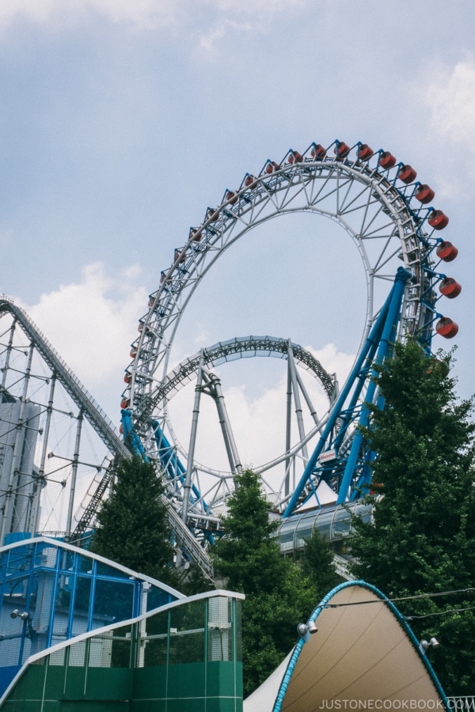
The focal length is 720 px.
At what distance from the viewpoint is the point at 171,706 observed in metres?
12.1

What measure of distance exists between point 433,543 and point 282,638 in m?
5.04

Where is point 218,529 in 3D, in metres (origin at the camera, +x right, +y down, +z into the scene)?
(-0.95, 8.54, 35.50)

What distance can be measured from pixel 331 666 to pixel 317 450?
74.3 ft

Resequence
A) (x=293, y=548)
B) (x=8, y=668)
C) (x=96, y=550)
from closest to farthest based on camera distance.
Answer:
(x=8, y=668) < (x=96, y=550) < (x=293, y=548)

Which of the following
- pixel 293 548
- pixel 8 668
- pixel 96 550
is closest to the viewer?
pixel 8 668

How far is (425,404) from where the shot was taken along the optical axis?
53.0 feet

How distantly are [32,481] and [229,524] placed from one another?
16.0 meters

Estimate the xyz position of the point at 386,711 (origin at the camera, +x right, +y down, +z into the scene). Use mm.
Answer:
(2823, 6732, 13672)

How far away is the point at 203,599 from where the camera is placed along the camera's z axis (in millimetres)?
12156

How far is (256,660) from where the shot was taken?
1659cm

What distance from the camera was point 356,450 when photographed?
31.8m

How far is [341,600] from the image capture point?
1224cm

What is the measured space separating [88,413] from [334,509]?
12061 mm

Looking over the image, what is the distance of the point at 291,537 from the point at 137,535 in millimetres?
9494

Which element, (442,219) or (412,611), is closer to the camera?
(412,611)

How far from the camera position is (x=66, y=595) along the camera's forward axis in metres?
14.1

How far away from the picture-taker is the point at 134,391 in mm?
41094

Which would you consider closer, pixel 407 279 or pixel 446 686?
pixel 446 686

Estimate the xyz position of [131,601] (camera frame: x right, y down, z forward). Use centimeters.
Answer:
(-224, 516, 1517)

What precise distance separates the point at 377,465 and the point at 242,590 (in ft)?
16.7

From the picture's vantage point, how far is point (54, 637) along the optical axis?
1355cm

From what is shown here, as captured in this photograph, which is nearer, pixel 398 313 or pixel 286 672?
pixel 286 672
